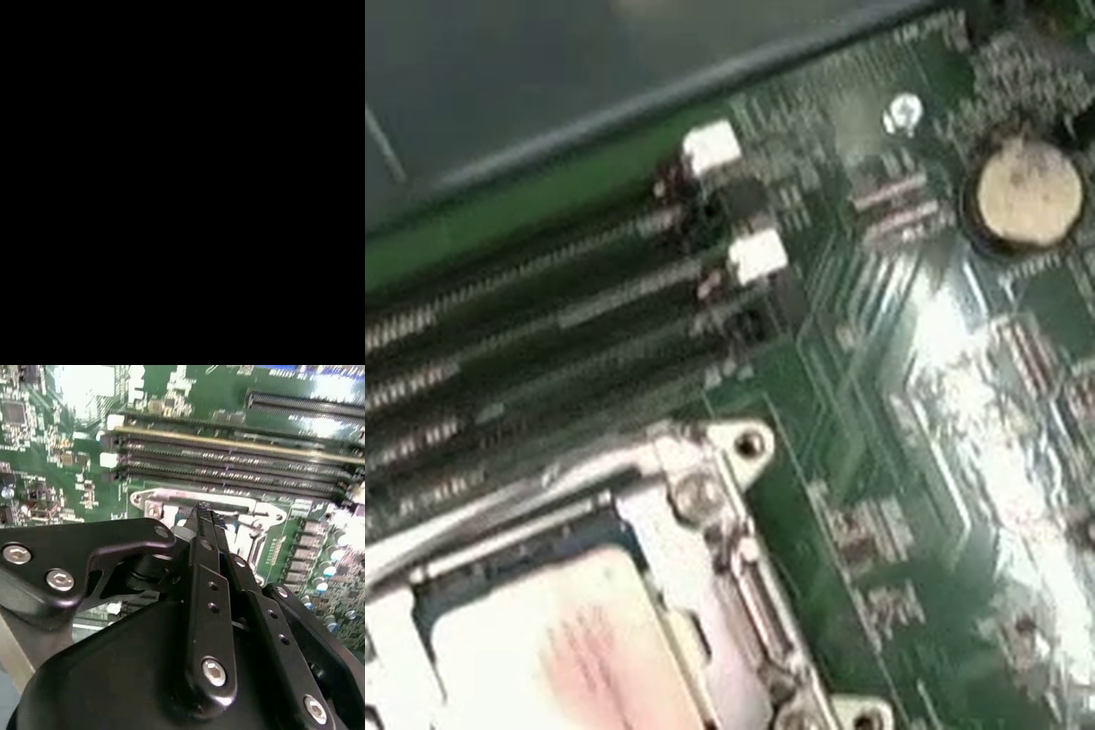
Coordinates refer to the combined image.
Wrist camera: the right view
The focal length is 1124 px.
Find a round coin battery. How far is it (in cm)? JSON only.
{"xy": [1026, 196], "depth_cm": 20.6}
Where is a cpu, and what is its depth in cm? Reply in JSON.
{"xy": [563, 689], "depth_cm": 19.7}
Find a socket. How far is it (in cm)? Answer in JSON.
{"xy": [802, 700], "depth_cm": 20.1}
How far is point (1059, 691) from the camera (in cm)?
20.8
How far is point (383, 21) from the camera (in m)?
0.14
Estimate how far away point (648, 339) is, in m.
0.21
